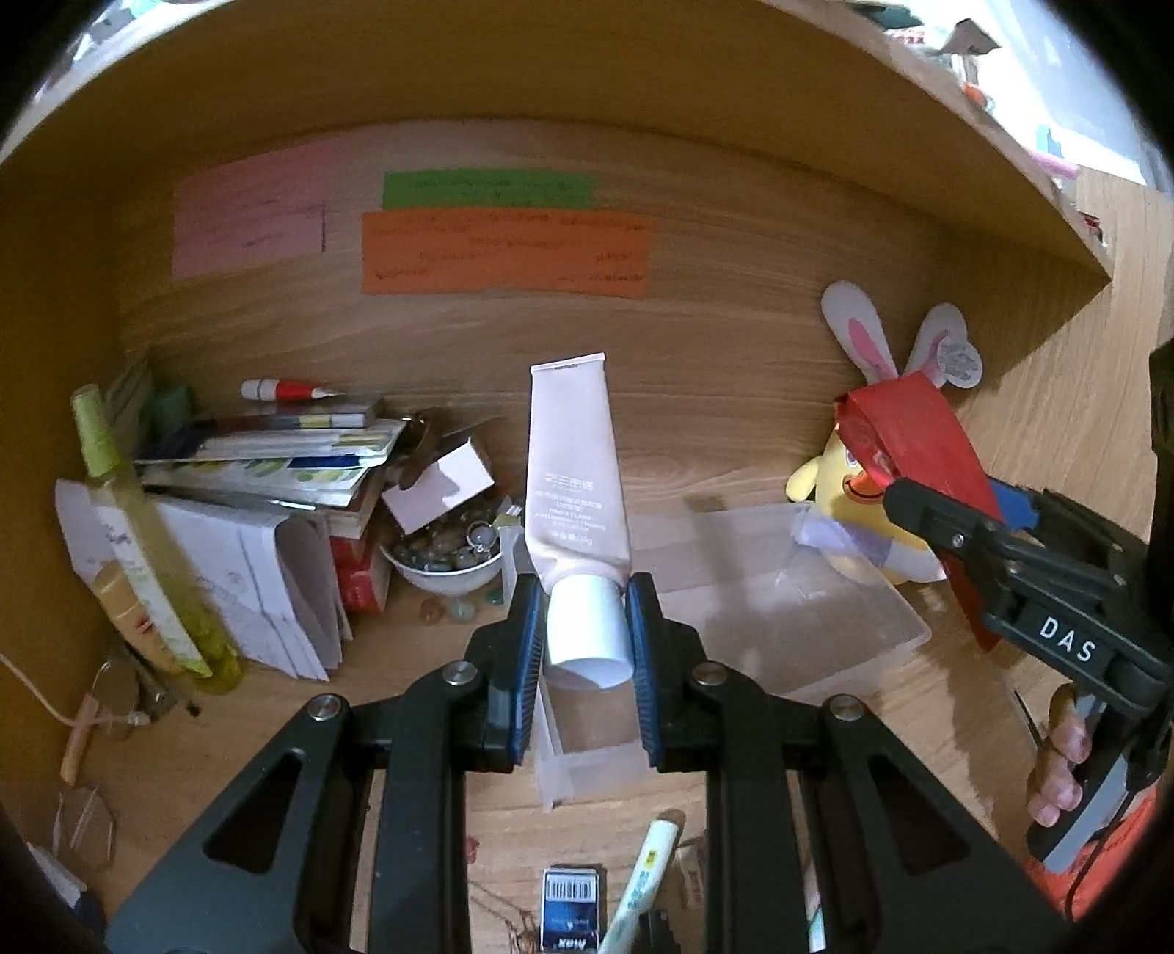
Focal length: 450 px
Measured across, the pink cream tube at x=577, y=525 comes to 3.0 centimetres.
